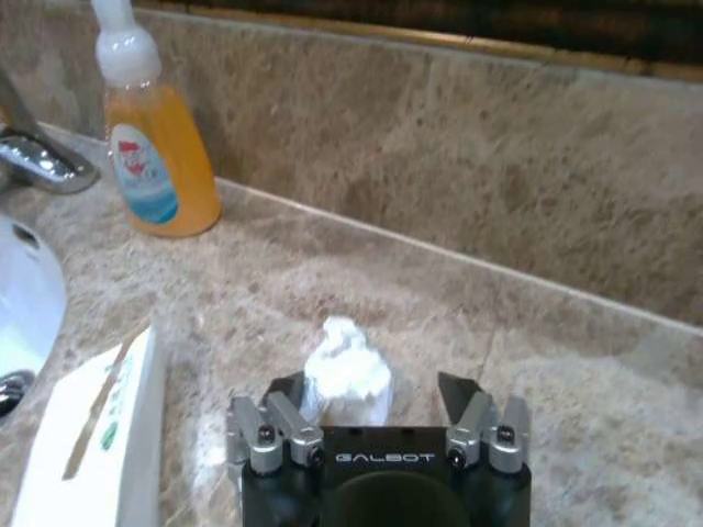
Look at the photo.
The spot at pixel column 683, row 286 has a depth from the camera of 249 mm.
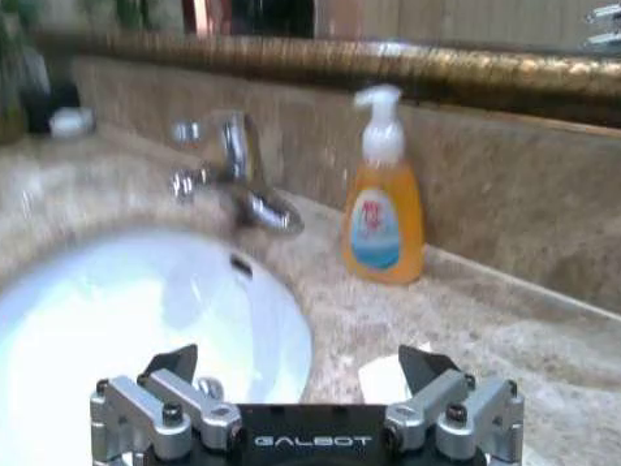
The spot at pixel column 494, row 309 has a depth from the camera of 436 mm.
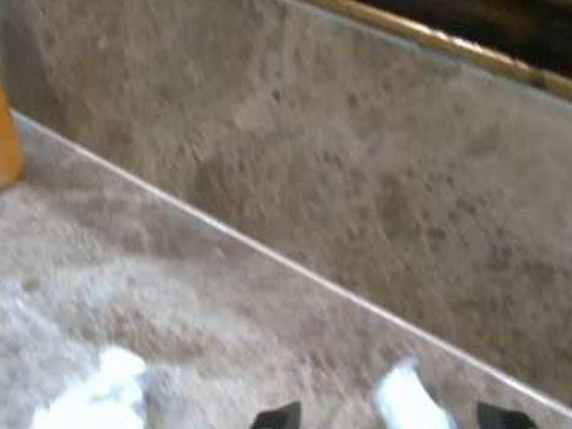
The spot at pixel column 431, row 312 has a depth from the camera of 273 mm.
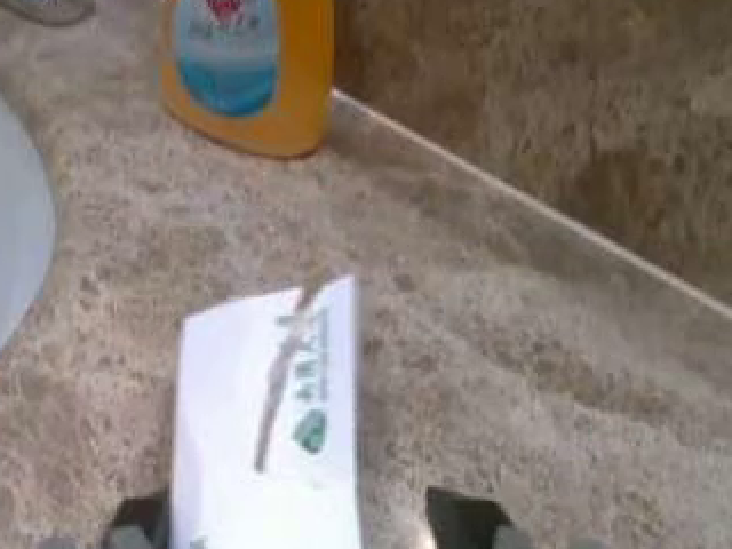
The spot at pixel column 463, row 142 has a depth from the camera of 399 mm.
